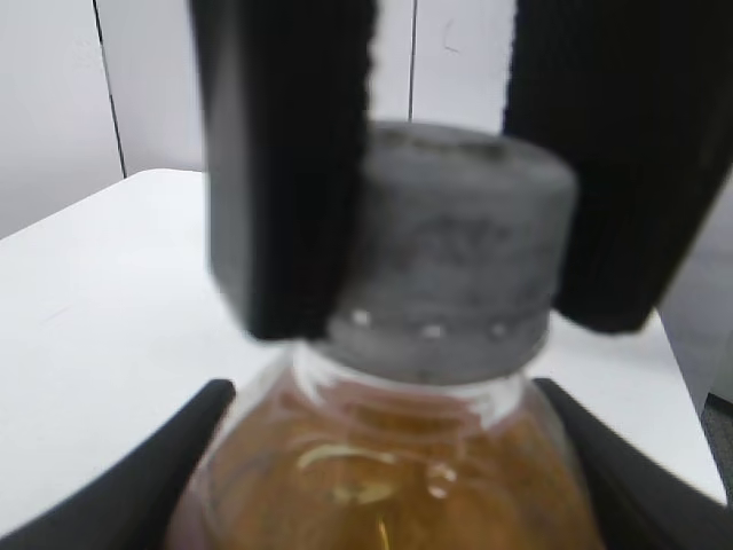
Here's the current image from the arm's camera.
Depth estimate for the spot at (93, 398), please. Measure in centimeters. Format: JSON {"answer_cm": 28}
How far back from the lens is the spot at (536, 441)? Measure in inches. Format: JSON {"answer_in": 4}
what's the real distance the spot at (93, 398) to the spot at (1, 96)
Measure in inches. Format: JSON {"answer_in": 14}
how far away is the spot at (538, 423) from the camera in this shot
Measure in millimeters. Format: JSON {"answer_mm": 105}
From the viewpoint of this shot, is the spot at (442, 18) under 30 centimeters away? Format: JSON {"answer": false}
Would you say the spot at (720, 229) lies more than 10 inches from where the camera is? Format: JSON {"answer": true}
